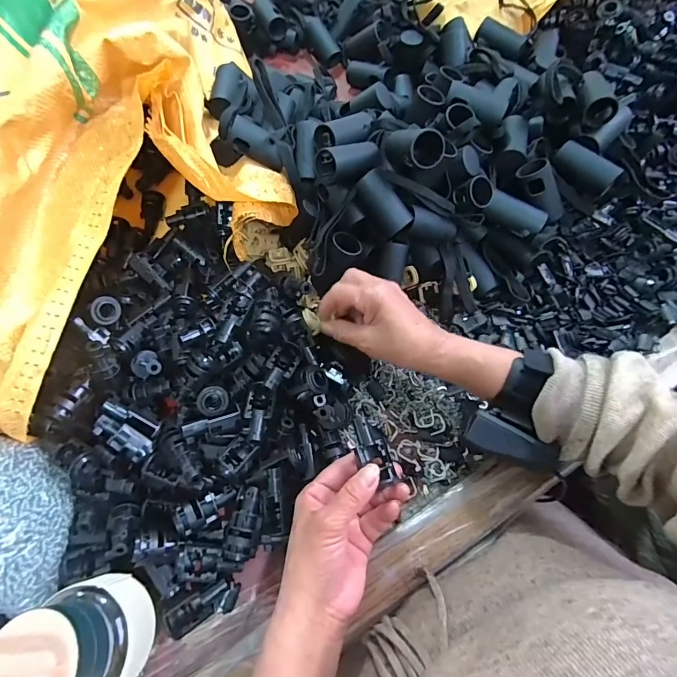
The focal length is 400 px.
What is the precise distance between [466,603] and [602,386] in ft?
0.58

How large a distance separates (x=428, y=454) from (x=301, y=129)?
34.7 cm

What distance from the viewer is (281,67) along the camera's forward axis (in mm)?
578

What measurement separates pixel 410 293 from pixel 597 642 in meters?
0.31

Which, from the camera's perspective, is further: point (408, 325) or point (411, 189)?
point (411, 189)

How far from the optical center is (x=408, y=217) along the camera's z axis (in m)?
0.38

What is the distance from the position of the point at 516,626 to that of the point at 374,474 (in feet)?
0.38

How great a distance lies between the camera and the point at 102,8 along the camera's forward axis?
0.34 metres

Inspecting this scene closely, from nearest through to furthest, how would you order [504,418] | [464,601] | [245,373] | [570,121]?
[464,601]
[504,418]
[245,373]
[570,121]

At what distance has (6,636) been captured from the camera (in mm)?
242

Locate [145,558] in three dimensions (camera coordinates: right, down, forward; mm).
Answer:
(-154, 173, 321)

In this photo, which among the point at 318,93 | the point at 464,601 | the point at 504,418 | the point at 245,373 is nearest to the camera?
the point at 464,601

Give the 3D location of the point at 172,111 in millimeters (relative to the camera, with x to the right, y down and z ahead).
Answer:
(-159, -217, 360)

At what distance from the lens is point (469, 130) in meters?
0.39

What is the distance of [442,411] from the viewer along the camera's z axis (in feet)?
1.29

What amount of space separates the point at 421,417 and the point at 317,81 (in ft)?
1.48

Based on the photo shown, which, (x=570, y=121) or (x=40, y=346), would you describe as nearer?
(x=40, y=346)

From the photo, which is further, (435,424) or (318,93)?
(318,93)

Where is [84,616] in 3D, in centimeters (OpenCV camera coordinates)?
(-16.3, 17.7, 26.0)

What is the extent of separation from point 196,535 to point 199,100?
0.39 m

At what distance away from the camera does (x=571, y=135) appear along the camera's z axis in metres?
0.43

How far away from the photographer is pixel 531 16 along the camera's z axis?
0.51 m

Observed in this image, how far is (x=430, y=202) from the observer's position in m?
0.39
